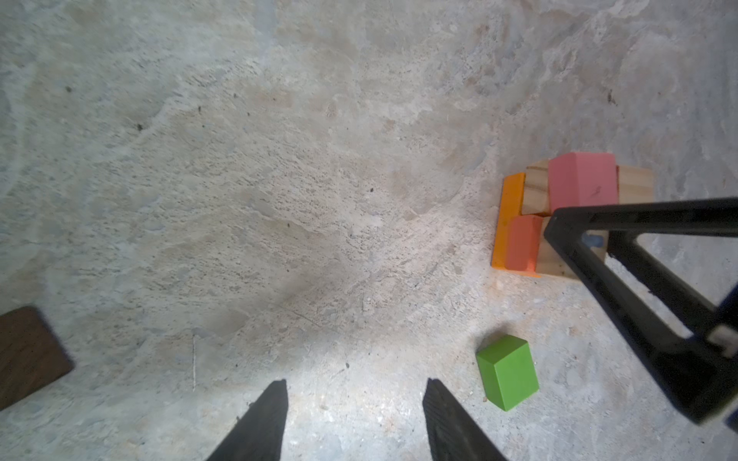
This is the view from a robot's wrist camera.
So how far is the surface at (512, 375) from the surface at (219, 137)?
approx. 20.6 centimetres
distance camera the surface at (512, 375)
approx. 15.9 centimetres
Between the surface at (93, 164) and the surface at (311, 314), what's the distance?
approx. 11.4 centimetres
Which is closer to where the photo was taken from, the surface at (646, 429) or the surface at (311, 314)?
the surface at (311, 314)
Looking at this photo, what's the depth of the surface at (93, 164)?
approx. 11.0 centimetres
Estimate the camera's range to the surface at (185, 75).
approx. 12.0 centimetres
which is nearer, the surface at (460, 278) or the surface at (219, 137)
the surface at (219, 137)
